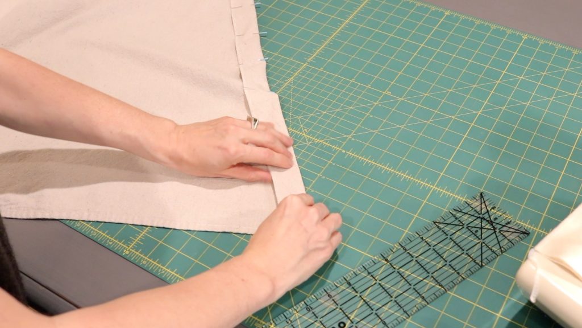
Q: How wide is the ruler measurement scale at 410,270 from the gripper's point of view in m? Roughly is fine. Return JSON.
A: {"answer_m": 0.08}
